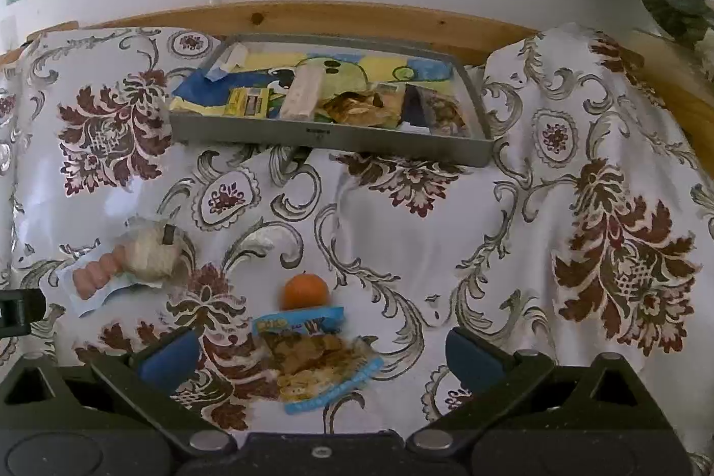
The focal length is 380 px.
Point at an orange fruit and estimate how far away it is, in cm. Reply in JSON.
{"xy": [305, 290], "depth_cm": 29.8}
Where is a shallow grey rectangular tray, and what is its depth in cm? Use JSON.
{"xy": [189, 126], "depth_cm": 38.8}
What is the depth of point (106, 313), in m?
0.279
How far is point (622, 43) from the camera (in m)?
0.492
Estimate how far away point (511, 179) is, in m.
0.351
